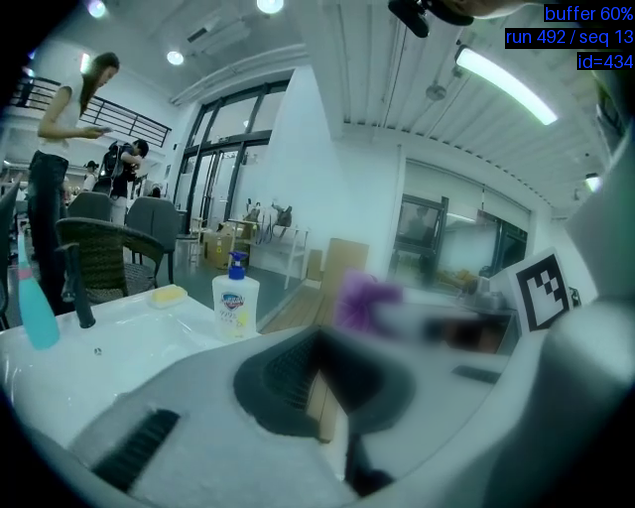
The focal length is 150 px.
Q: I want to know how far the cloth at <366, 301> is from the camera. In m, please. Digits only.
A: 0.15
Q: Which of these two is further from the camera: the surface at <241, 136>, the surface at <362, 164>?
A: surface at <241, 136>
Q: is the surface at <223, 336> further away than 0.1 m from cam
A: yes
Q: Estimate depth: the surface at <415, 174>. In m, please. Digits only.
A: 2.15
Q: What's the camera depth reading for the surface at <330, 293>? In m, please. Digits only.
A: 2.30
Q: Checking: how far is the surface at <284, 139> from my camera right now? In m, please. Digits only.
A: 2.33
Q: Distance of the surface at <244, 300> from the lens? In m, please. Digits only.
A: 0.26
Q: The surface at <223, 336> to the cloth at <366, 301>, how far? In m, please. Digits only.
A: 0.30
